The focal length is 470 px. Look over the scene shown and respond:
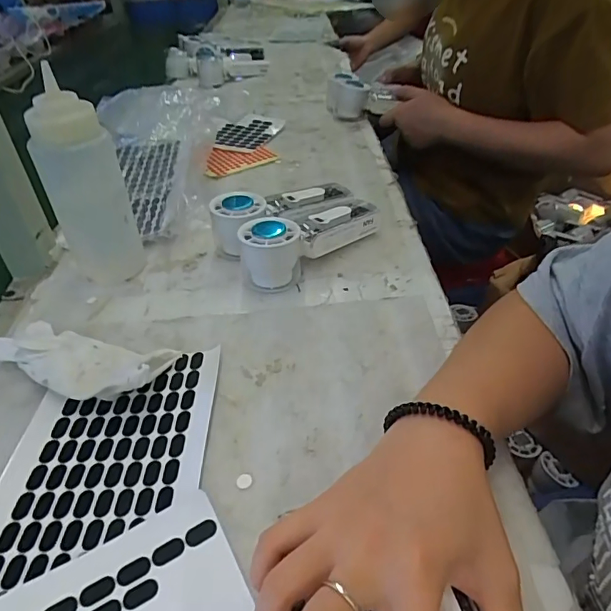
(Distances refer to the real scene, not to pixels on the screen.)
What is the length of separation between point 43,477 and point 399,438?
0.768ft

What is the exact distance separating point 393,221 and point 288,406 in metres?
0.294

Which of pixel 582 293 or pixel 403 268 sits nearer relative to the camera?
pixel 582 293

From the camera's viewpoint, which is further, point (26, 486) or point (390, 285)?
point (390, 285)

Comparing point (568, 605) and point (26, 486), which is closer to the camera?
point (568, 605)

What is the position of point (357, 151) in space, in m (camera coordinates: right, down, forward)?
(0.081, -0.240, 0.738)

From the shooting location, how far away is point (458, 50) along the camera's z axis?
77.9 cm

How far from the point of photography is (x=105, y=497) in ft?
0.982

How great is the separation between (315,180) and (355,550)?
53.1 centimetres

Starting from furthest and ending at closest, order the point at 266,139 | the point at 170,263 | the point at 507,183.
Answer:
the point at 507,183, the point at 266,139, the point at 170,263

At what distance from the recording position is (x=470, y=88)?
80.0 centimetres

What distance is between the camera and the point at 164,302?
455mm

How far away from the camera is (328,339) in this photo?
401 mm

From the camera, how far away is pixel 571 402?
0.331m

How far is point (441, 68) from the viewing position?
32.71 inches

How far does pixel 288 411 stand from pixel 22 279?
0.350 m

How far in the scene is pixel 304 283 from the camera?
1.524 ft

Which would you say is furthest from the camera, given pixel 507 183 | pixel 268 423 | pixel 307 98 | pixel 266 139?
pixel 307 98

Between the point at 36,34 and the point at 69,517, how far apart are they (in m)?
1.532

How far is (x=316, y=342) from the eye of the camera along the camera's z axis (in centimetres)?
40.0

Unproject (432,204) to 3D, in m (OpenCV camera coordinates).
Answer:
(0.252, -0.201, 0.944)

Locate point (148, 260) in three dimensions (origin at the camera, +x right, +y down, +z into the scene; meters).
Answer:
(-0.170, -0.049, 0.512)

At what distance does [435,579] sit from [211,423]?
0.623 ft
